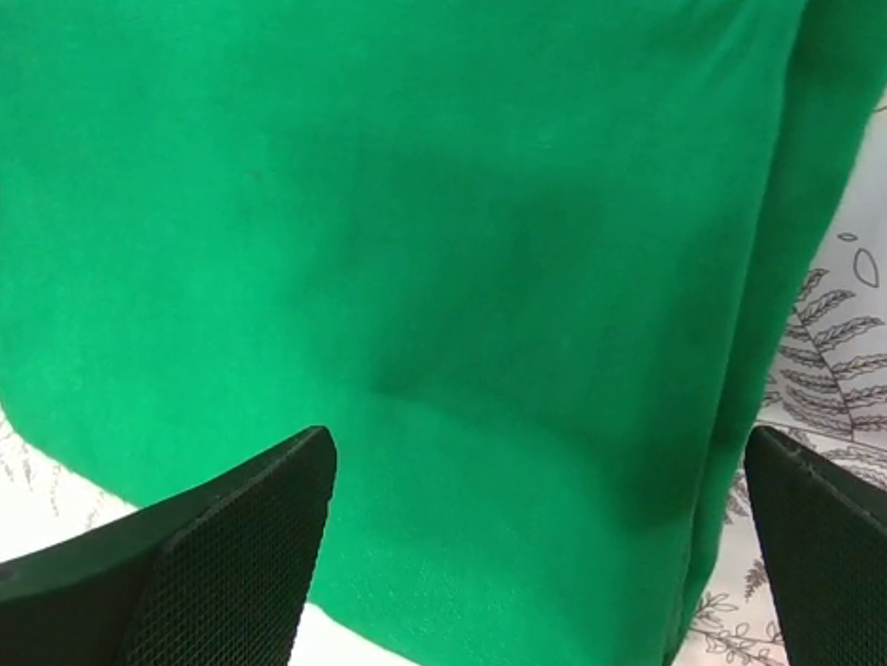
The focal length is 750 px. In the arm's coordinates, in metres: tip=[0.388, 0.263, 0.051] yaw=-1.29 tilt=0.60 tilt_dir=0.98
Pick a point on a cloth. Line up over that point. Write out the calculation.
Cloth: pixel (413, 169)
Going straight down, the gripper lands at: (546, 433)
Offset right in the image ≈ -0.026 m
Offset up in the image ≈ 0.052 m
Image right, in the arm's axes = (cos(yaw), sin(yaw)) = (cos(-1.29), sin(-1.29)) = (0.277, -0.961)
Image up, in the arm's axes = (-sin(yaw), cos(yaw)) = (0.961, 0.277)
Move = offset right × image right + offset up × image up = -0.026 × (0.277, -0.961) + 0.052 × (0.961, 0.277) = (0.043, 0.039) m
New position = tip + move = (0.388, 0.263) + (0.043, 0.039) = (0.431, 0.302) m
Distance to move = √(0.043² + 0.039²) = 0.058 m
Lined up to begin with (within 0.02 m)? 0.058 ≥ 0.02, so no
